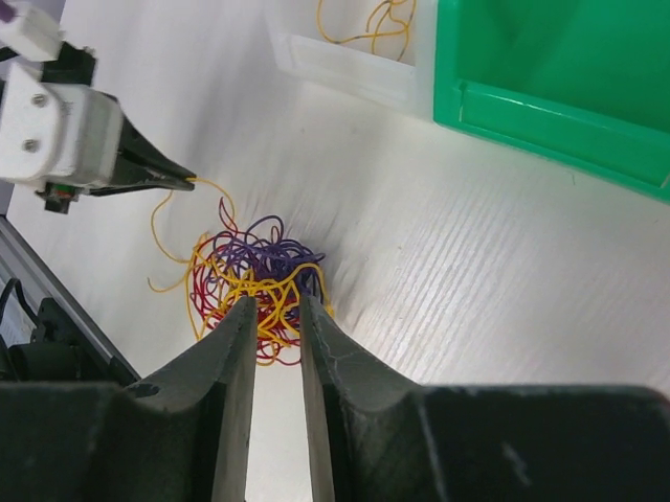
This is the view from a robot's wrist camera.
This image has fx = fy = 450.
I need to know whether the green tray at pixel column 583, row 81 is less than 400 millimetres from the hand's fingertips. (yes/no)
yes
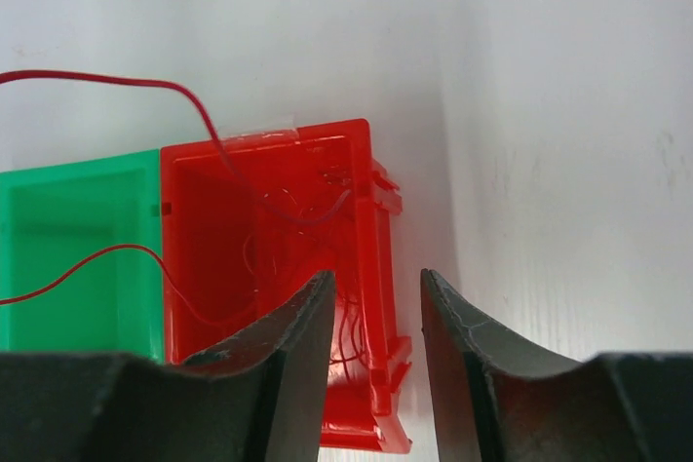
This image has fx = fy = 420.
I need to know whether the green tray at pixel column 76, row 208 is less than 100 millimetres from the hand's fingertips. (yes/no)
no
